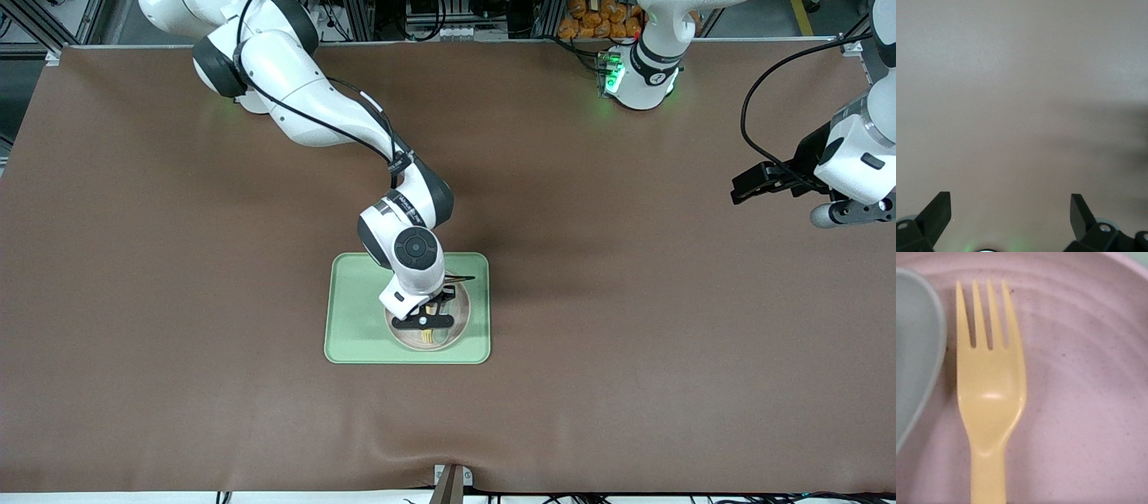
Measure the plate at [1134, 436] to the fork at [988, 381], straight line.
A: 0.10 m
B: 0.06 m
Answer: B
quick q: the spot at pixel [1078, 265] under 0.09 m from the cam?
A: No
B: Yes
Answer: A
At what distance from the camera does the plate at [1134, 436] appear?
A: 0.17 m
B: 0.37 m
C: 0.54 m
D: 0.25 m
Answer: A
The spot at pixel [1104, 495] is how far from the spot at pixel [1078, 265]?
A: 0.05 m
B: 0.09 m
Answer: B
I'd like the distance from the camera to the fork at [988, 381].
A: 0.30 m
B: 0.59 m
C: 1.13 m
D: 0.16 m
Answer: D
What is the depth value of the spot at pixel [1053, 378]?
A: 0.45 m
B: 0.28 m
C: 0.17 m
D: 0.10 m
Answer: C
